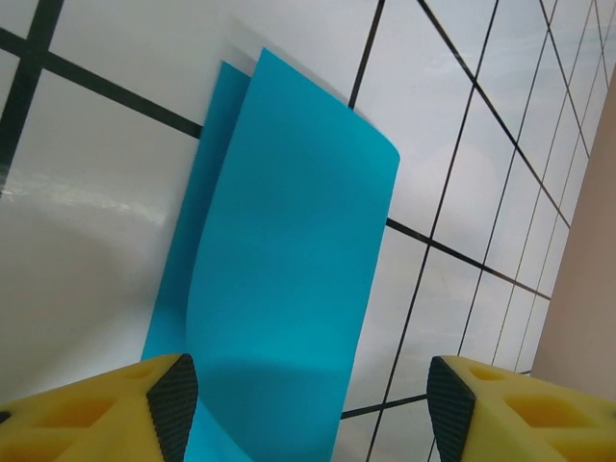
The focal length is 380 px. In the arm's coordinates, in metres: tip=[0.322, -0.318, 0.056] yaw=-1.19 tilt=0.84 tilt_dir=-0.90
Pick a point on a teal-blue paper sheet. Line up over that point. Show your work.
Teal-blue paper sheet: pixel (276, 293)
Where the gripper would land: (217, 319)
Offset right in the picture: about 0.025 m
Offset up in the picture: about 0.002 m
Picture right, in the arm's axes = (cos(yaw), sin(yaw)) = (cos(-1.19), sin(-1.19)) = (0.372, -0.928)
Picture up, in the arm's axes = (-sin(yaw), cos(yaw)) = (0.928, 0.372)
Move = offset right * picture right + offset up * picture up = 0.025 * (0.372, -0.928) + 0.002 * (0.928, 0.372) = (0.011, -0.022) m
New position = tip + move = (0.322, -0.318) + (0.011, -0.022) = (0.333, -0.340) m
Distance to move = sqrt(0.011^2 + (-0.022)^2) = 0.025 m
Lined up to begin with (within 0.02 m)? 0.025 >= 0.02, so no
